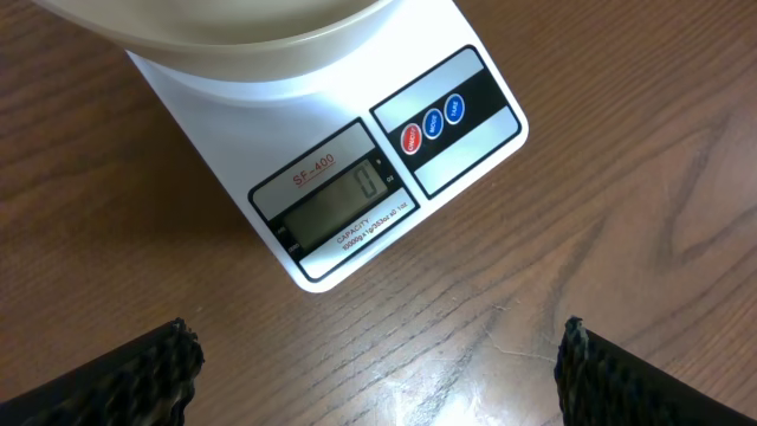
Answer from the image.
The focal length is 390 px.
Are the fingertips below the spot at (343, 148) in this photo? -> Yes.
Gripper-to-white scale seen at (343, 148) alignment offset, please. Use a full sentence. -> In the wrist camera view, aligning the jaws with the white scale takes a move of 1.8 cm left and 1.7 cm up.
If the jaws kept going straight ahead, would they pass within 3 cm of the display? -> Yes.
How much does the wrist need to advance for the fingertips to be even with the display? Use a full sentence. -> The gripper's remaining advance to be level with the display is 10.7 cm.
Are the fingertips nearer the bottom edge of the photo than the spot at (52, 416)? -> No.
